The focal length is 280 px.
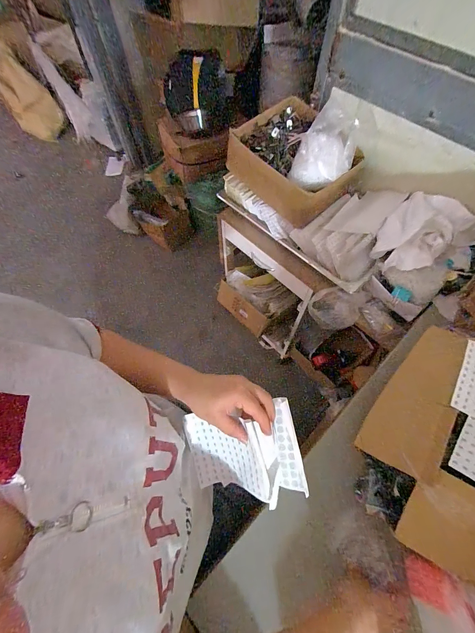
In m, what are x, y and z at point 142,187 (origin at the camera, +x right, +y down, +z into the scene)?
(-0.579, -0.785, 1.689)

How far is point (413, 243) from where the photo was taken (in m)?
0.696

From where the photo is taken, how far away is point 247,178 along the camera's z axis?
0.826 metres

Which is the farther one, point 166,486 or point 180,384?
point 180,384

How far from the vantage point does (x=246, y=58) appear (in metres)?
1.025

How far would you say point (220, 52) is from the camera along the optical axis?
3.238ft

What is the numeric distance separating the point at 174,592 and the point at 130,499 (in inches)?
5.21

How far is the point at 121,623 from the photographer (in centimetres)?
21.1

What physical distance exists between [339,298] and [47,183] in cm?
233.0

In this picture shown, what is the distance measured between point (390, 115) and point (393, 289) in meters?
0.432

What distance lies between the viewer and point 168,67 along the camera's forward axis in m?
1.080

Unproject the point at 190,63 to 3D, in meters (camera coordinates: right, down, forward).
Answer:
(-0.174, -0.943, 1.030)

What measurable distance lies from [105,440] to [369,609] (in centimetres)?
45.0

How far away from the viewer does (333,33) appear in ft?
2.201

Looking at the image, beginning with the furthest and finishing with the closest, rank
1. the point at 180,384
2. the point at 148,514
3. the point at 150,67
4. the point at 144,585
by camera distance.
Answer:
the point at 150,67 → the point at 180,384 → the point at 148,514 → the point at 144,585

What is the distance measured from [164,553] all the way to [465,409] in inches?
17.63

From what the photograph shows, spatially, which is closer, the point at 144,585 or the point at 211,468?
the point at 144,585

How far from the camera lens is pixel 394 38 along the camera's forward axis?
0.598m

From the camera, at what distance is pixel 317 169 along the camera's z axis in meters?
0.711

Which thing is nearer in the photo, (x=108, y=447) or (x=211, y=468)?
(x=108, y=447)

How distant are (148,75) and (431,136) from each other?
1.094 meters

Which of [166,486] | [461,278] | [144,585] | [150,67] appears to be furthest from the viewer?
[150,67]

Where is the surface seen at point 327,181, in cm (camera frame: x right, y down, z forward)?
(24.1, -35.9, 73.7)
